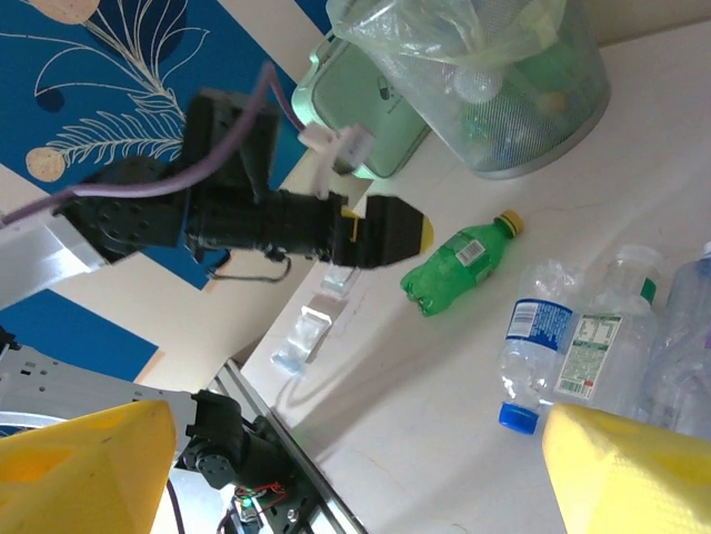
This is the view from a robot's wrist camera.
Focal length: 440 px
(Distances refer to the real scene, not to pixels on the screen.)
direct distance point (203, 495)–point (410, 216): 22 inches
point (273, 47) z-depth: 31 inches
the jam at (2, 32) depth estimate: can't see any jam
